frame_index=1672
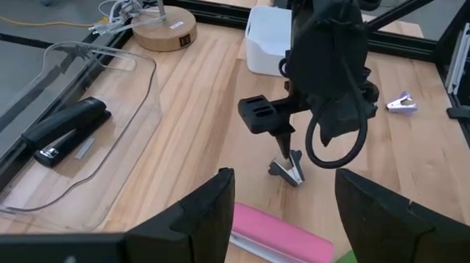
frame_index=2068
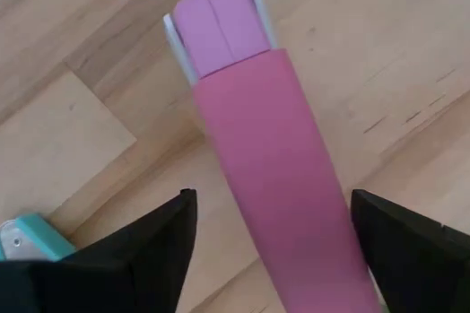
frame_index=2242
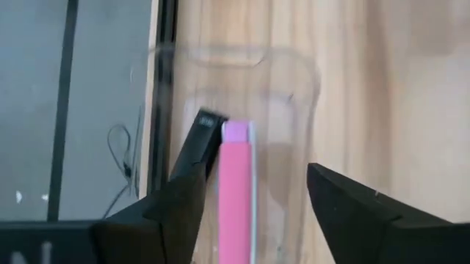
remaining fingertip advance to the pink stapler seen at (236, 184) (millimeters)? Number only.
104
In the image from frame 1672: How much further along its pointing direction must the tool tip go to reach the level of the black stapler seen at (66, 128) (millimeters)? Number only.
273
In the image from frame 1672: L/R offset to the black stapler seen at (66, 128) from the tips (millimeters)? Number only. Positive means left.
+300
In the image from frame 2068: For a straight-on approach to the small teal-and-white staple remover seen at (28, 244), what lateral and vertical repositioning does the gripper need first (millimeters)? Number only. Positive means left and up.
+112, -28
